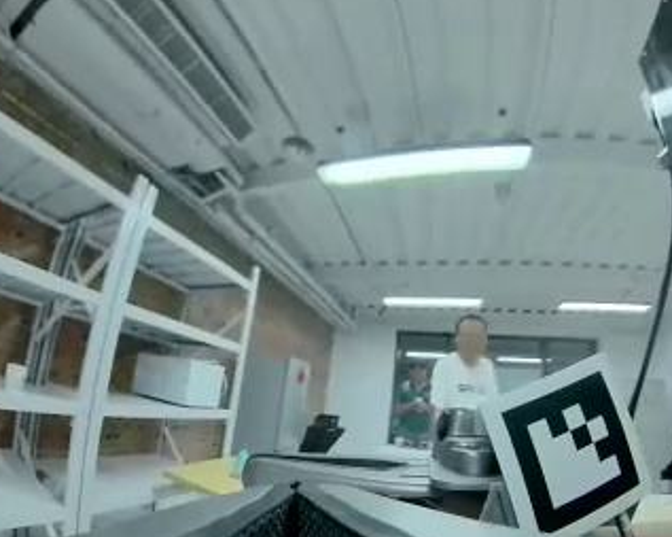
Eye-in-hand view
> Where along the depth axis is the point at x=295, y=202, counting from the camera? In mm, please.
3041 mm
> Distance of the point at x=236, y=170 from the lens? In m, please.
2.396 m
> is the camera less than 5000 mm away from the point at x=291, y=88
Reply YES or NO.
YES
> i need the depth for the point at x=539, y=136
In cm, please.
201.8 cm
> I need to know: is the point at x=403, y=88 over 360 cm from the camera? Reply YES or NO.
NO
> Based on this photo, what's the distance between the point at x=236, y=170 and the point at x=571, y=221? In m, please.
3.049 m
